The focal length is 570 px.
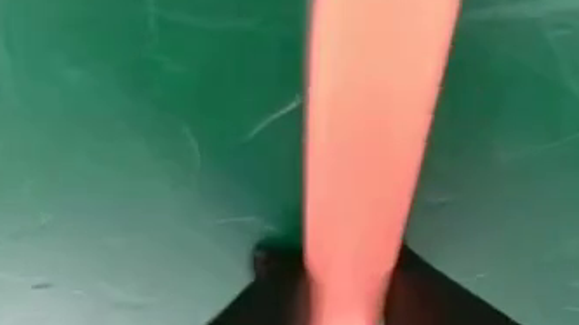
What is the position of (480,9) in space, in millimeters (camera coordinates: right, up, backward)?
(27, 22, -81)

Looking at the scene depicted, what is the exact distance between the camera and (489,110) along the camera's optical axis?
0.088m

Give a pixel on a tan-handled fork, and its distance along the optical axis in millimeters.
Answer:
[378, 91], 78 millimeters

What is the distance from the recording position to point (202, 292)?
10.4cm

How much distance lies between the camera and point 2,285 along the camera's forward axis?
0.336 ft

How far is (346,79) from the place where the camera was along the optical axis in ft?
0.254

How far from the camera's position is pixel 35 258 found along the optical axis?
0.099 m

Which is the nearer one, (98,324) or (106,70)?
(106,70)

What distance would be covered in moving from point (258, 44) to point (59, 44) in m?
0.029

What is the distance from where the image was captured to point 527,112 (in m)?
0.089

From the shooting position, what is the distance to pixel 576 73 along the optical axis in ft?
0.280

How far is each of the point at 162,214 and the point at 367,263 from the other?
36 millimetres

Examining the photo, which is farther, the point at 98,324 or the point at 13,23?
the point at 98,324

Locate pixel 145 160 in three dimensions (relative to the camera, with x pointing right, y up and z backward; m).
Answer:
(-0.023, 0.000, -0.091)

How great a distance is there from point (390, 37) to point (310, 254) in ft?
0.126

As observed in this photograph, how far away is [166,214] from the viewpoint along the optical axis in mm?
96

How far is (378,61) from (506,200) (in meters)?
0.038
